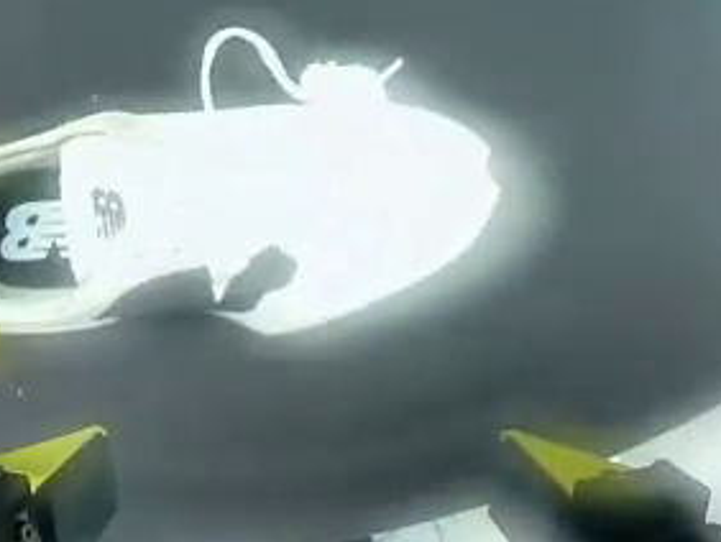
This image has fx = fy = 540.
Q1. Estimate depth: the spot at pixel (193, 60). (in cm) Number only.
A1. 28.3

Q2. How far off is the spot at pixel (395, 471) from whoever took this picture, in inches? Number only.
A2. 11.8

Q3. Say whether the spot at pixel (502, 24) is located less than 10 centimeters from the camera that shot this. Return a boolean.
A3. False

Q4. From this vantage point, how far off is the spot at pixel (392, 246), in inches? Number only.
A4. 9.8

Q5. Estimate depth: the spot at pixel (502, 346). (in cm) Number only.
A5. 31.7

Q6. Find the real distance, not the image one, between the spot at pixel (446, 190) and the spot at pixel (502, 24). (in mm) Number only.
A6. 159

